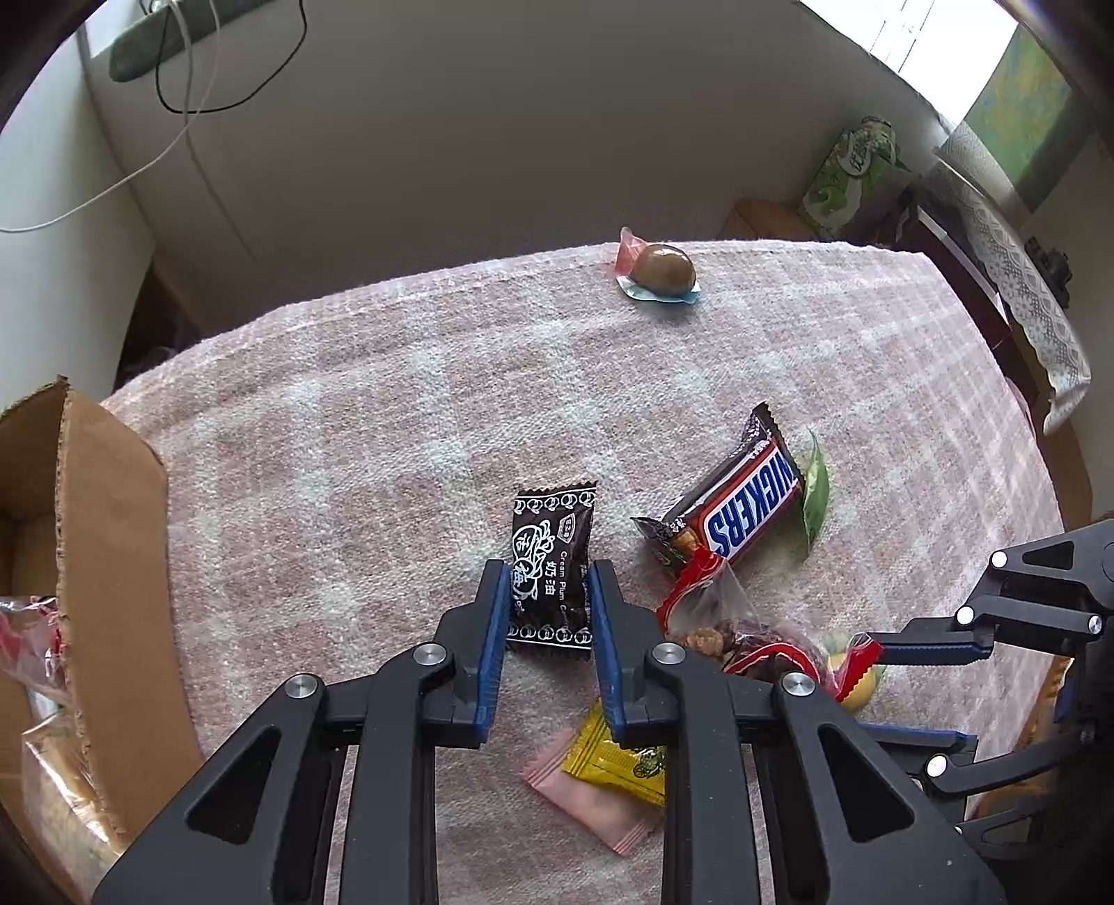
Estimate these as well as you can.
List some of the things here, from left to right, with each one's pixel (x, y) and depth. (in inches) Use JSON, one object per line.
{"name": "yellow candy packet", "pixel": [594, 757], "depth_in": 4.1}
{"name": "pink candy packet", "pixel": [622, 821], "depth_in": 3.8}
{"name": "brown round candy", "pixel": [663, 269], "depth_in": 6.6}
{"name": "clear red snack packet", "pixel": [707, 611], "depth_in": 4.3}
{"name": "cardboard box", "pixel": [748, 219], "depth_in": 26.2}
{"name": "snickers bar", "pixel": [759, 479], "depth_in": 5.1}
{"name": "green wrapped candy", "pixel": [817, 489], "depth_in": 5.4}

